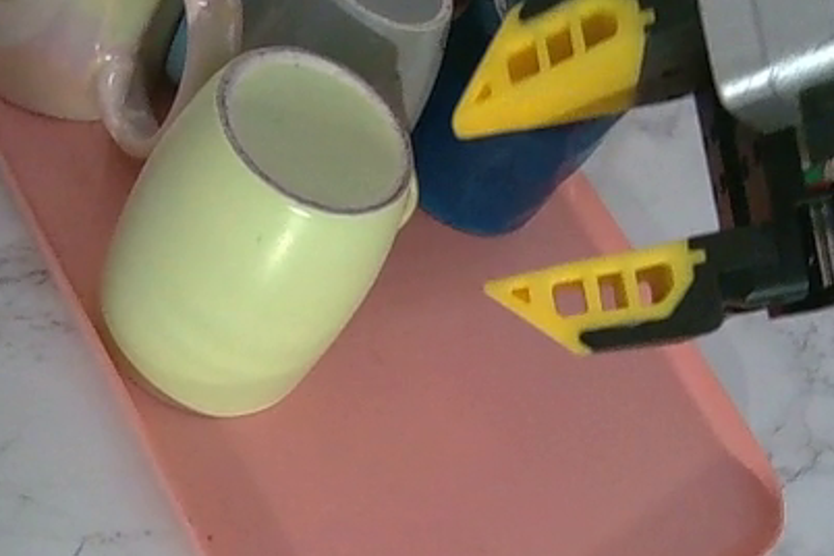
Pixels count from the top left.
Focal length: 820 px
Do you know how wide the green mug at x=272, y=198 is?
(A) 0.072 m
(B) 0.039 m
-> A
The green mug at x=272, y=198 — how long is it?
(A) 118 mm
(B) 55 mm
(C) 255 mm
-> A
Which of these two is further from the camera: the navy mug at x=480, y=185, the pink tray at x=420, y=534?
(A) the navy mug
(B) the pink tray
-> A
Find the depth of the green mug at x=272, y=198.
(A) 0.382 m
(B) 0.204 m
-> B
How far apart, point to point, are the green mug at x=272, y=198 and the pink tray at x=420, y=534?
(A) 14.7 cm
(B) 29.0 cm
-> A
